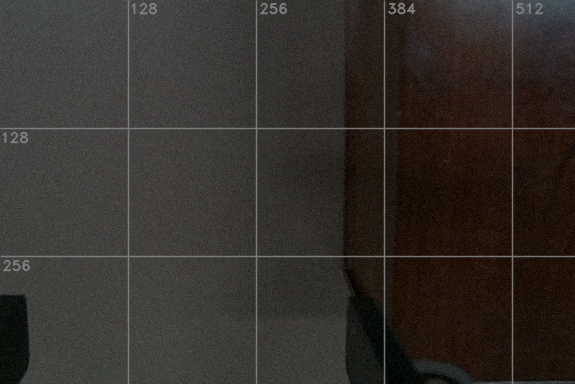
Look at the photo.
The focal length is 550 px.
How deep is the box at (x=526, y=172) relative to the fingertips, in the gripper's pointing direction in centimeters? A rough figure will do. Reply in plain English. The fingertips would come level with the box at (x=526, y=172) after a forward move of 25 cm.
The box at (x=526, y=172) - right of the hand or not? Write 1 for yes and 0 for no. 1
